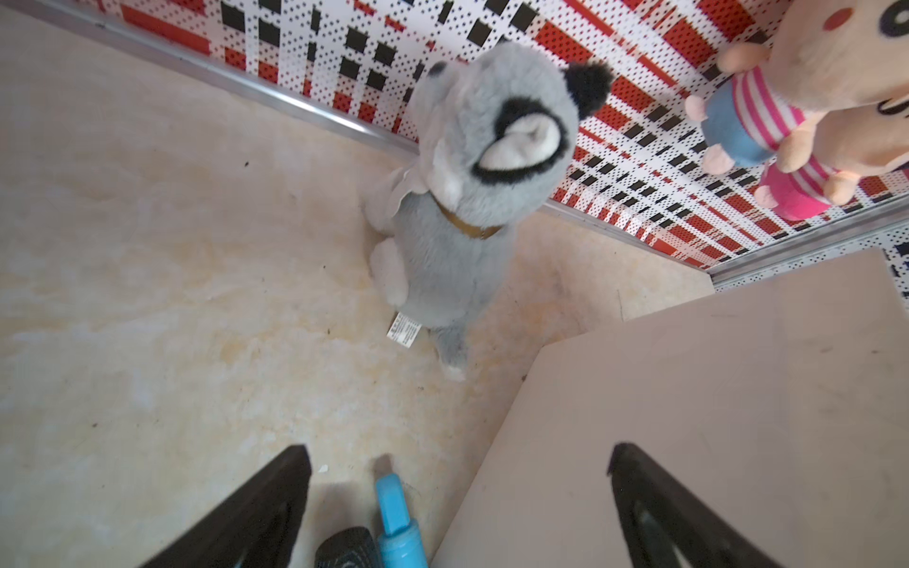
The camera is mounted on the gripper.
[request] Calculate the gripper-frame translation, excluding approach, that aligns the gripper with the grey plush toy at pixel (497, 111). Measure in cm. Roughly is fine.
[reply] 2 to the right; 9 up
[request] fingertips to the grey plush toy, forward component along the tool axis only (cm)? Roughly is fine. Digits only.
[reply] 14
